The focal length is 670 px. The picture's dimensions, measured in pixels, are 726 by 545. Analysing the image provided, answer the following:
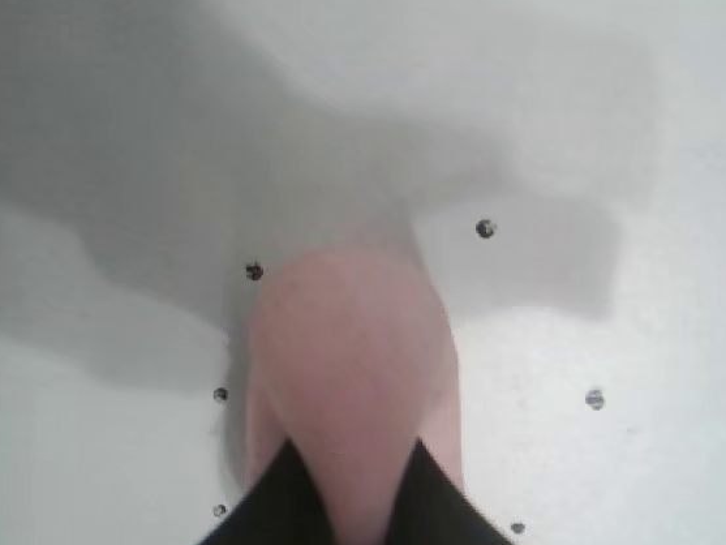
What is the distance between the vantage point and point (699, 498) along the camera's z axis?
15.1cm

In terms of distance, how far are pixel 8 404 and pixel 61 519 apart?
0.029 metres

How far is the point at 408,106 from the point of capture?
129 millimetres

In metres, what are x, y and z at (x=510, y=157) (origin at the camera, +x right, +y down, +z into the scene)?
(0.029, -0.023, 0.132)

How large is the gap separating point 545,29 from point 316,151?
0.049m

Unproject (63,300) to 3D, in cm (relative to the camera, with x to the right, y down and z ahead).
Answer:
(-6.2, 0.6, 13.8)

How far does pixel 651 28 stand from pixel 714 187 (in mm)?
34

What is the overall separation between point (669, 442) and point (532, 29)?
0.092m

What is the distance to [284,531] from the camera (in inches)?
2.99

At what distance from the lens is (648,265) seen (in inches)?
5.43

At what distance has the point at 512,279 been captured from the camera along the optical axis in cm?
13.8

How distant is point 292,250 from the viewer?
0.444 feet

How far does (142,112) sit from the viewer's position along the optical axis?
0.129m

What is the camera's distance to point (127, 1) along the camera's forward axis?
0.124 m

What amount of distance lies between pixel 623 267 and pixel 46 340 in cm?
12.0

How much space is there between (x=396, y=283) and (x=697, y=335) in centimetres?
6.4

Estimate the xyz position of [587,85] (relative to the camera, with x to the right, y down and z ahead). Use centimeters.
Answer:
(4.3, -3.6, 12.9)

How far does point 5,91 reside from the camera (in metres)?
0.127
